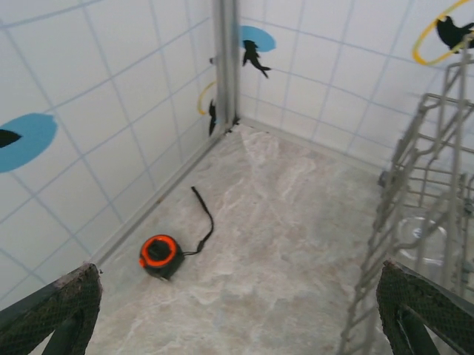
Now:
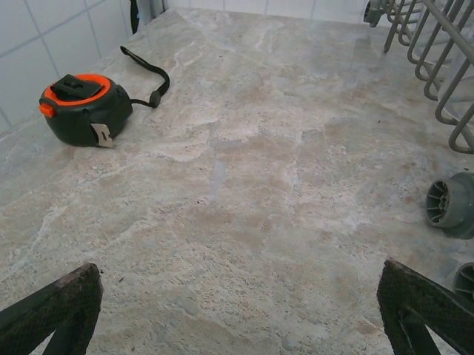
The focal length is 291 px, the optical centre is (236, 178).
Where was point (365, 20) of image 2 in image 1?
[378, 183]
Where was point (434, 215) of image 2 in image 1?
out of view
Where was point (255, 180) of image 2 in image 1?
[235, 331]
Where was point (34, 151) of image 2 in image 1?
[132, 273]
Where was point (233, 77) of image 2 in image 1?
[255, 230]
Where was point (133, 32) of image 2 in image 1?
[209, 135]
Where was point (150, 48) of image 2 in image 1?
[211, 181]
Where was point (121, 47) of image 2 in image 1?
[192, 187]
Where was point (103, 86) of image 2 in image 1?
[171, 251]
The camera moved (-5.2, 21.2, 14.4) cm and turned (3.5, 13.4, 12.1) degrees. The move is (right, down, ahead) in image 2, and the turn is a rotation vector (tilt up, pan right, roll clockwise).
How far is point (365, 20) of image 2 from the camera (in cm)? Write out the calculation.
Match in image 1: (378, 183)
Lens distortion: small
Corrected for the turn = (378, 183) rotated by (-3.5, -13.4, -12.1) degrees = (301, 179)
Shift in y = 179 - 20 = 159 px
Pixels from centre = 179 - 178 = 1 px
Depth = (focal length × move down - pixels from centre × move ahead) / shift = (291 × 21.2 - 1 × 14.4) / 159 = (6169.2 - 14.4) / 159 = 6154.8 / 159 = 38.7 cm
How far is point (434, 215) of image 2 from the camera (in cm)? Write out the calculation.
Match in image 1: out of view, so can't triangulate
Depth by eye ≈ 16.9 cm
